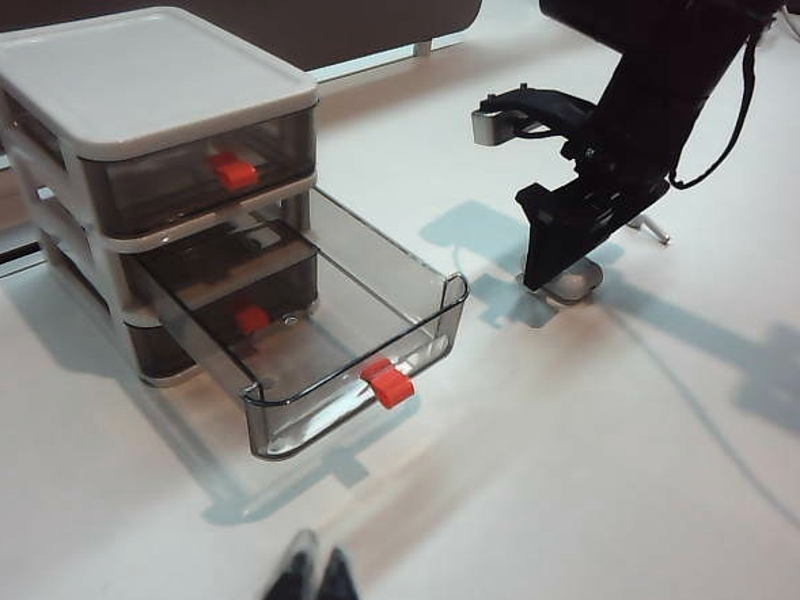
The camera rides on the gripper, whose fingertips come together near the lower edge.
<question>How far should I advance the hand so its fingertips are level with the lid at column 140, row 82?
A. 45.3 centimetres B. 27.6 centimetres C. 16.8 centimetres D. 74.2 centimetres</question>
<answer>B. 27.6 centimetres</answer>
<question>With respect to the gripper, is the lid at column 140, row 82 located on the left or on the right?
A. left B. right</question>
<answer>A. left</answer>
